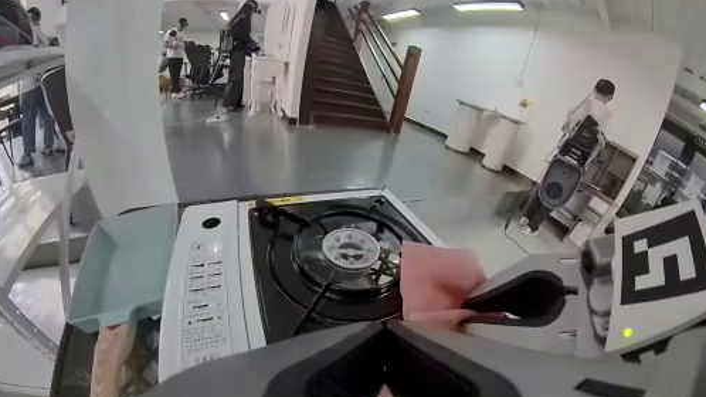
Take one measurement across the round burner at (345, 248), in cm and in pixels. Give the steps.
True size ≈ 6.8 cm
Endpoints: (322, 248), (379, 248)
Size in the image = 379 − 322 = 57 px
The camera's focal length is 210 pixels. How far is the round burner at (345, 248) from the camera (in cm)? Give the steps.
Distance = focal length × true size ÷ size in the image = 210 × 6.8 ÷ 57 = 25.1 cm
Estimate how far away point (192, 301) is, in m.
0.137
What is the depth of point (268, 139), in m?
1.936
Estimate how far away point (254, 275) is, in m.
0.181
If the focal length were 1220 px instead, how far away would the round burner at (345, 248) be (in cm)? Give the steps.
Distance = focal length × true size ÷ size in the image = 1220 × 6.8 ÷ 57 = 145.5 cm
